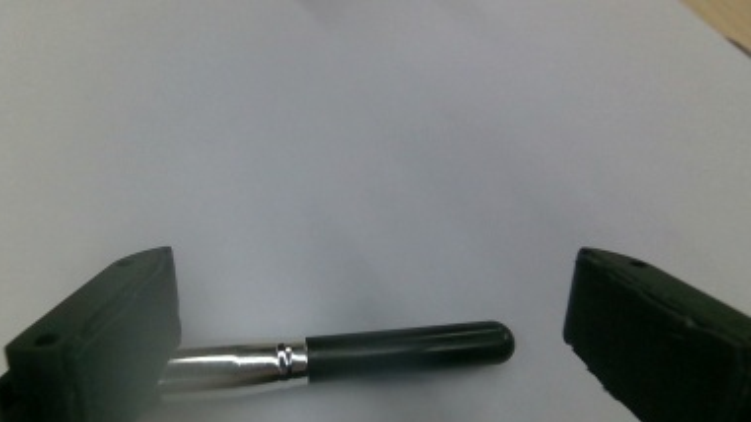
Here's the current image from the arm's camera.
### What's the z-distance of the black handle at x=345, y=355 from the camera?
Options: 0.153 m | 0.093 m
0.153 m

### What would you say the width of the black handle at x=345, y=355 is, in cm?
1.4 cm

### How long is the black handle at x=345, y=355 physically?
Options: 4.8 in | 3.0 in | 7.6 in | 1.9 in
3.0 in

